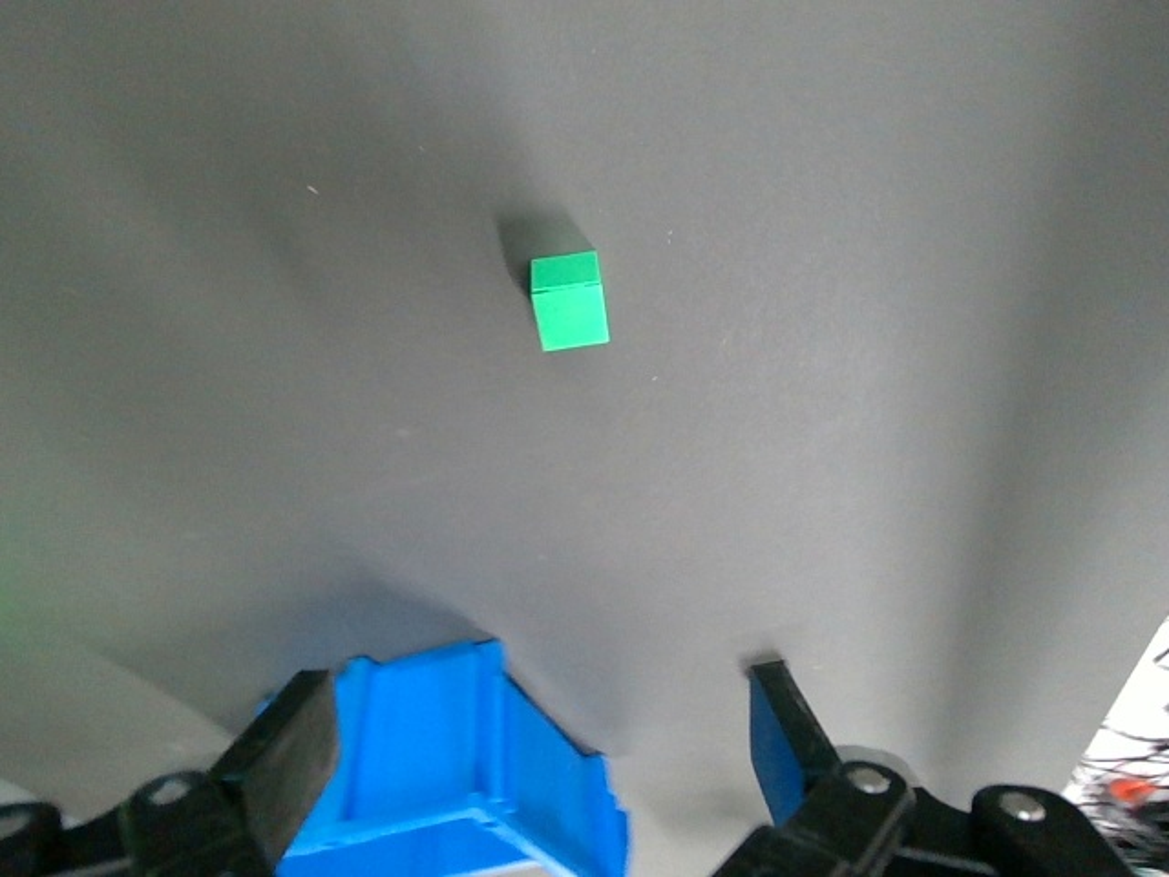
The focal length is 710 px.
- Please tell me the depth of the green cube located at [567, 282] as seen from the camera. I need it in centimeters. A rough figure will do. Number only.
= 35
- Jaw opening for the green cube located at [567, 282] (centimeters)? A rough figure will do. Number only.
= 3
